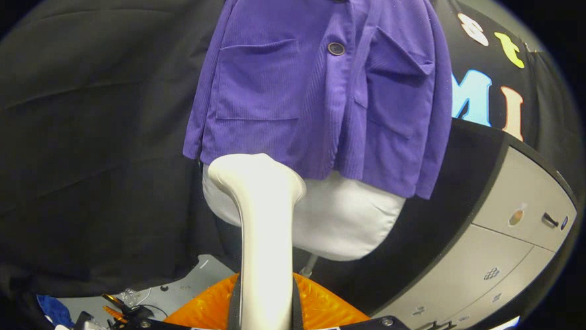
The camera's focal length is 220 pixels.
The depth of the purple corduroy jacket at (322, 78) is 24.4 cm.
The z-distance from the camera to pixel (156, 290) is 98.9 cm.
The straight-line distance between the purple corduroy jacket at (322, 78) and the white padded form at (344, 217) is 20.7 cm.
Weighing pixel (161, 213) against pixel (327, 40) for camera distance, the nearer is pixel (327, 40).
